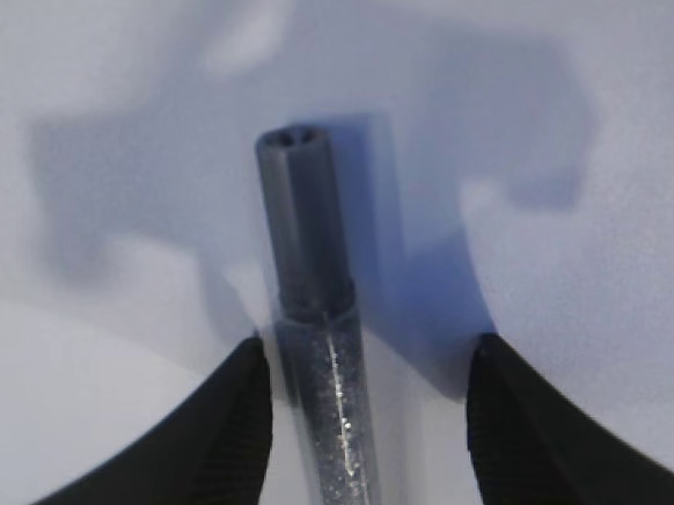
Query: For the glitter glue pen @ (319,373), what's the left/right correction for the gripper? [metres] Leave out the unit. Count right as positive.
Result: -0.009
